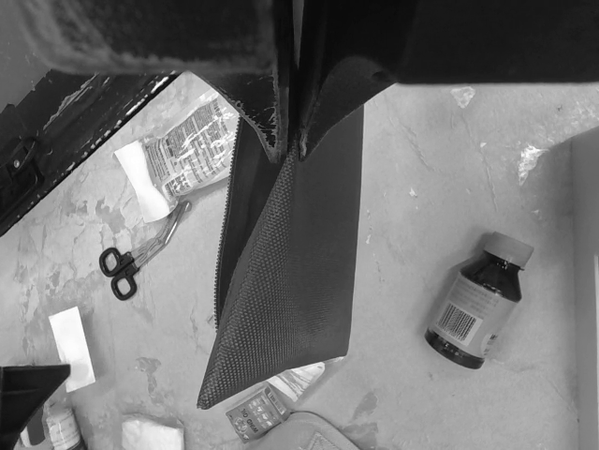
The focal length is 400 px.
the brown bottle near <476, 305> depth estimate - 11.7 in.
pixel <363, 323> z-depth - 14.4 in.
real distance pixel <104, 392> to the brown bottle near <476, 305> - 16.9 in.
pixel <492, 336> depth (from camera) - 11.8 in.
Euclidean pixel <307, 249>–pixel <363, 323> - 9.2 in.
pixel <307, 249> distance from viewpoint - 6.0 in.
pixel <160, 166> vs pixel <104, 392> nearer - Pixel <160, 166>.
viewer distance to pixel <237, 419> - 15.5 in.
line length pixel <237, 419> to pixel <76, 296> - 9.9 in.
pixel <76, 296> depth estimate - 18.6 in.
